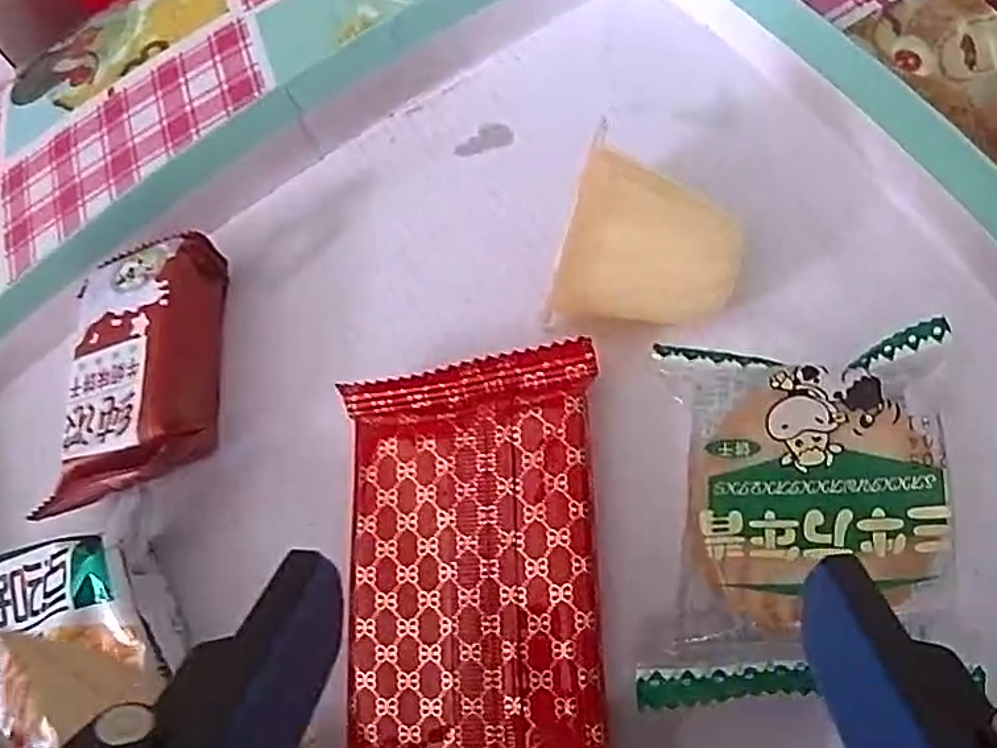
A vertical partition drawn in the image halfway between the patterned packet seen at (479, 606) and the jelly cup splits the picture in two. Which part holds the jelly cup: left or right?
1) right
2) left
1)
Which side of centre would the cookie pack appear on in a copy of this photo wrongly mirrored left-to-right once, right or left?
1) right
2) left
2)
Starting from the centre of the picture, which direction leads toward the cookie pack, left or right?
1) left
2) right
2)
If the photo were flipped upside down, which of the patterned packet seen at (479, 606) or the jelly cup would end up nearer the top edge?
1) the jelly cup
2) the patterned packet
2)
Exchanging the jelly cup with the patterned packet seen at (479, 606), does the jelly cup travel toward the image's right or left side?
1) right
2) left
2)
Sliding a ruler held flat across the picture from its top edge downward, which of the jelly cup or the cookie pack does the ruler reach first?
1) the cookie pack
2) the jelly cup
2)
